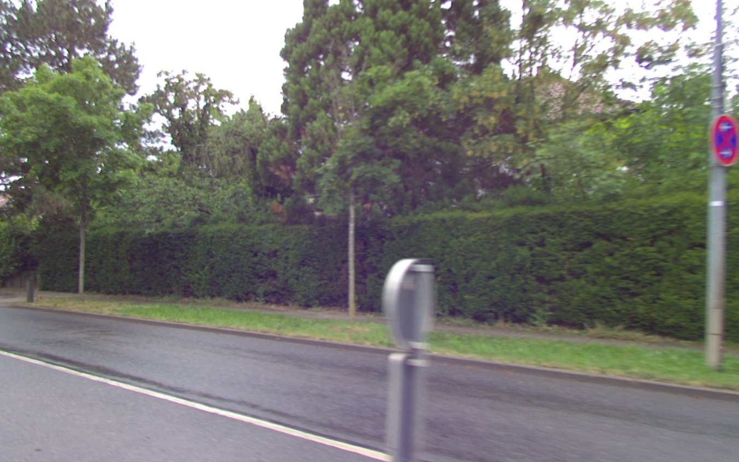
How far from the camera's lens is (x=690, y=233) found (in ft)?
30.1

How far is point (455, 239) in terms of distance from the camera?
37.3 feet

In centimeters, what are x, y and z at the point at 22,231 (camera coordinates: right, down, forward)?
(-1629, 1, 2442)

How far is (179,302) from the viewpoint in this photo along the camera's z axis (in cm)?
1653

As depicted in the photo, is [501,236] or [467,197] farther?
[467,197]

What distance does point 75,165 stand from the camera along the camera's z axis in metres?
14.0

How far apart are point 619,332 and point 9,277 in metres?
26.3

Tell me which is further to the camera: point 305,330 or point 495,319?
point 495,319

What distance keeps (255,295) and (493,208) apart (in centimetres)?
712

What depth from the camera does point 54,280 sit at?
20.9 m

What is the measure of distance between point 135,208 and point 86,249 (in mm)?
6260

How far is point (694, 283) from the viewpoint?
903cm

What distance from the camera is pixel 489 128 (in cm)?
1181

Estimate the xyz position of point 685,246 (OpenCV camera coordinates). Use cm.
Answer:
(508, 25, 920)

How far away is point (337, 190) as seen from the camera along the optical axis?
1263 cm

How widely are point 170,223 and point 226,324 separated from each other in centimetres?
858

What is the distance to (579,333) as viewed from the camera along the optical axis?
9.89 metres

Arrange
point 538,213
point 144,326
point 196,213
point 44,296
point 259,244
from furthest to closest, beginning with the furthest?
1. point 44,296
2. point 196,213
3. point 259,244
4. point 144,326
5. point 538,213

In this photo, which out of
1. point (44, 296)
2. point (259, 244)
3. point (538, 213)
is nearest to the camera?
point (538, 213)

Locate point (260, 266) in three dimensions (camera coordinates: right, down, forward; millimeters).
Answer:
(-3019, 958, 14784)

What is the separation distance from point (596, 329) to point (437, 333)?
2.76 m

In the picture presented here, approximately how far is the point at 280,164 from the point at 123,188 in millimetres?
4407
